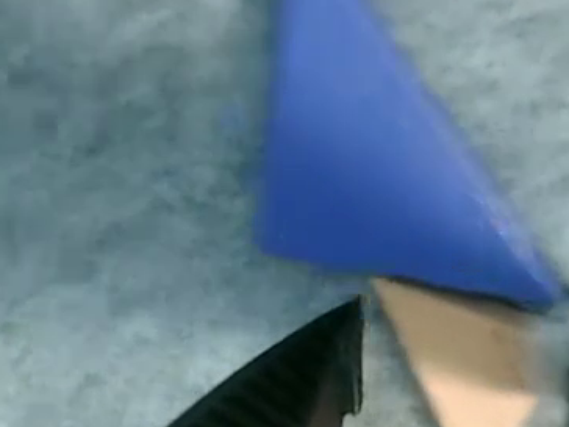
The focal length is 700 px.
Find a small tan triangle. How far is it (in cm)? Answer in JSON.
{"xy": [469, 366], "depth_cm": 12.0}
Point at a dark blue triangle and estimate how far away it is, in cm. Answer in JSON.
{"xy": [360, 157], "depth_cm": 10.3}
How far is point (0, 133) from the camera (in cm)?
10.7
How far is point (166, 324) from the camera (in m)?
0.122
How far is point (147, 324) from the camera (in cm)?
12.2
